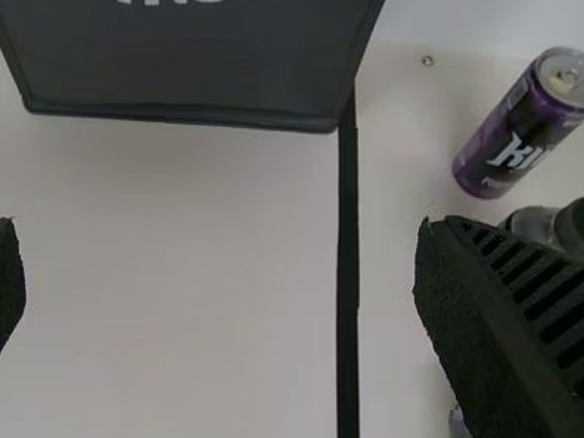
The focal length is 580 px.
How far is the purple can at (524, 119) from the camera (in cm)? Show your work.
Real span: about 5.4 cm
Edge pixels: (503, 98), (552, 147)
Span in the image = sqrt((552 - 503)^2 + (147 - 98)^2) = 69 px
Distance = focal length * real span / span in the image = 580 * 5.4 / 69 = 45.4 cm
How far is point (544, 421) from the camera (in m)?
0.066
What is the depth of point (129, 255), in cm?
48.3
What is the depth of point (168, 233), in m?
0.495
